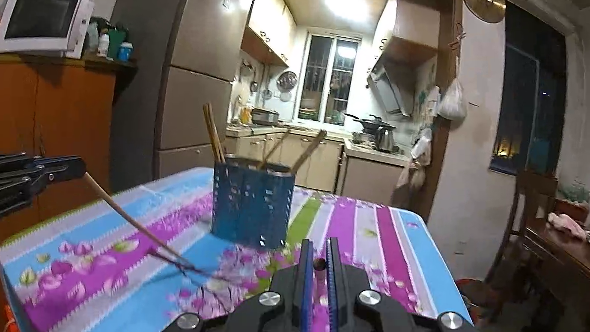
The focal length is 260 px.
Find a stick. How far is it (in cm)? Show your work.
Pixel: (317, 139)
Endpoints: (291, 173), (324, 130)
Size in pixels = √((324 - 291)² + (173 - 130)²) = 54 px
True size ≈ 8.9 cm
Depth = focal length × true size / size in pixels = 260 × 8.9 / 54 = 42.9 cm
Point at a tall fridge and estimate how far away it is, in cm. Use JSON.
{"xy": [181, 8], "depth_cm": 79.0}
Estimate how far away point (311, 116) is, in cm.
374.6
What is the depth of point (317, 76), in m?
3.618
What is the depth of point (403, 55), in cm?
199.3
